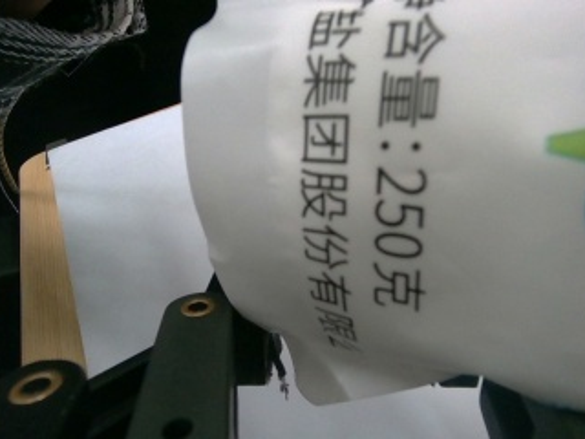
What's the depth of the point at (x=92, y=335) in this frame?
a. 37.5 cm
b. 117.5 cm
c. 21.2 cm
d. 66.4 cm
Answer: c.
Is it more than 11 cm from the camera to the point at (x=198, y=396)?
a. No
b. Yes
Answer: a.
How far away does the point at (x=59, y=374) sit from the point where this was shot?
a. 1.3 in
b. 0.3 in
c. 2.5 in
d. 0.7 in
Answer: c.
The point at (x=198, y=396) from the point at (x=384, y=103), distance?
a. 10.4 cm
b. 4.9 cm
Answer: b.
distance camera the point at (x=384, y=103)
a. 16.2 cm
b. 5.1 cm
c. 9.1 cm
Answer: b.
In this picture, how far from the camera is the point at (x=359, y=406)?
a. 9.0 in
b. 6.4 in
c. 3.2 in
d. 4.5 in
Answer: b.
